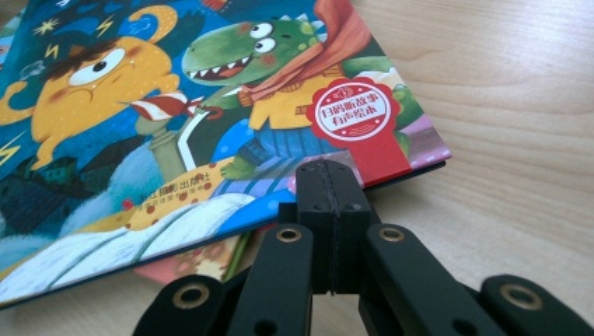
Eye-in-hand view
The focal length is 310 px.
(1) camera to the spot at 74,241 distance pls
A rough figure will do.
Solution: The camera is 12 centimeters from the spot at 74,241.
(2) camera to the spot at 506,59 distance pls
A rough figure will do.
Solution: The camera is 16 centimeters from the spot at 506,59.
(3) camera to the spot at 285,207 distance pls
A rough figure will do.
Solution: The camera is 9 centimeters from the spot at 285,207.
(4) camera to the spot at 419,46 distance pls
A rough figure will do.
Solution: The camera is 18 centimeters from the spot at 419,46.
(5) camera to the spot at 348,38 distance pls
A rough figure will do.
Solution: The camera is 16 centimeters from the spot at 348,38.
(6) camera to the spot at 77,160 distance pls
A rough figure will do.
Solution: The camera is 15 centimeters from the spot at 77,160.
